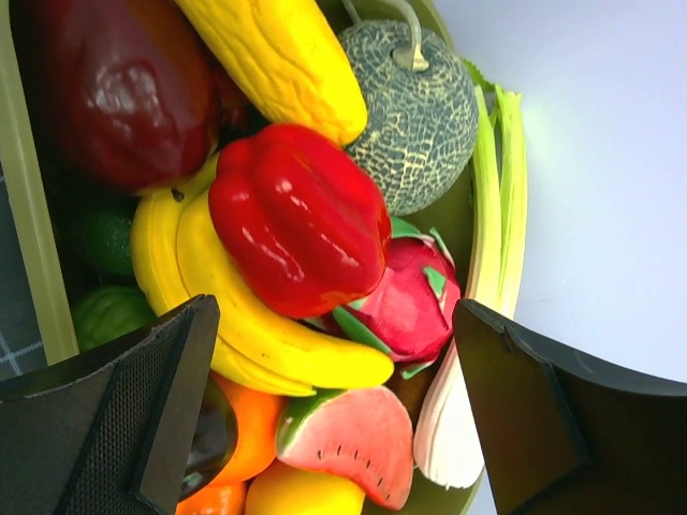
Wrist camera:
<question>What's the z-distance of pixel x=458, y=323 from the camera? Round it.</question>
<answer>14 cm</answer>
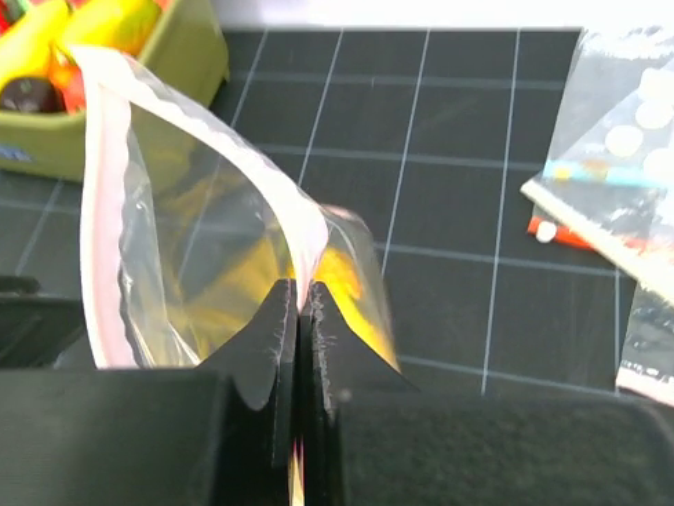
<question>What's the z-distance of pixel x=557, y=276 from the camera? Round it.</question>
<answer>50 cm</answer>
